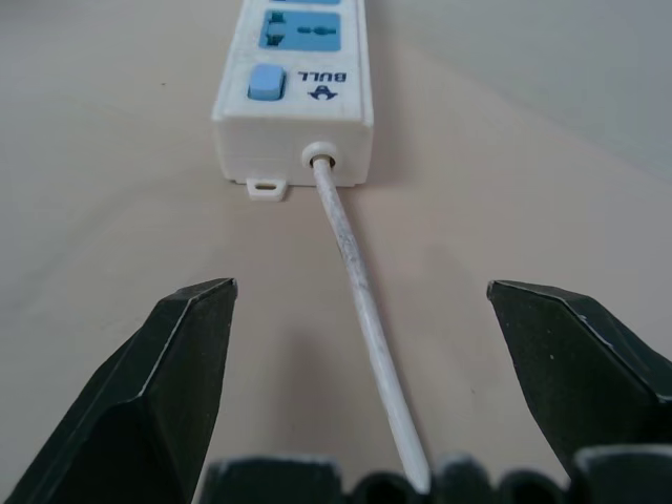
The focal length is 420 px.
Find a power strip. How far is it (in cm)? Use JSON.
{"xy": [292, 104], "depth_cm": 15.5}
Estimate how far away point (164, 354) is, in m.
0.064
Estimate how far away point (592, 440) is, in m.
0.068
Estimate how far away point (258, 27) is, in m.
0.185
